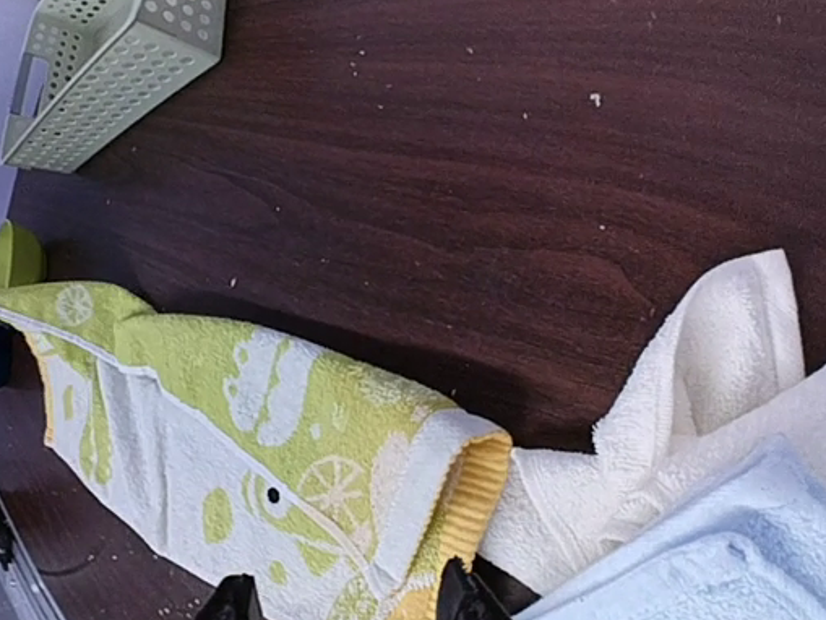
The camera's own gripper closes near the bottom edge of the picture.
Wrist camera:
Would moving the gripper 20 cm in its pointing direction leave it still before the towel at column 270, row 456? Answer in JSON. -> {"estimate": false}
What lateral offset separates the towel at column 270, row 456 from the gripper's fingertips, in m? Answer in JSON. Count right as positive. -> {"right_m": -0.040}
